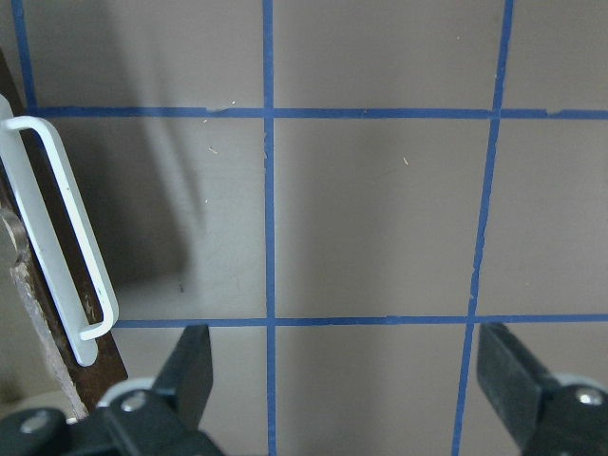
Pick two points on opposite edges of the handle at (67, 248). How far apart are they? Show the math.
Real span ≈ 16.3 cm
Edge pixels: (19, 117), (99, 335)
Span in pixels = √((99 - 19)² + (335 - 117)²) = 232 px
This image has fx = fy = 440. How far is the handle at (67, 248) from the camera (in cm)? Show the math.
Depth = focal length × real span / span in pixels = 440 × 16.3 / 232 = 30.9 cm
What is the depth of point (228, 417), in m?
0.552
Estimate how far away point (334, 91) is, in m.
0.453
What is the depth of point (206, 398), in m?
0.137
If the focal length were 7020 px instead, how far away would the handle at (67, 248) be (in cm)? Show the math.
Depth = focal length × real span / span in pixels = 7020 × 16.3 / 232 = 493.2 cm
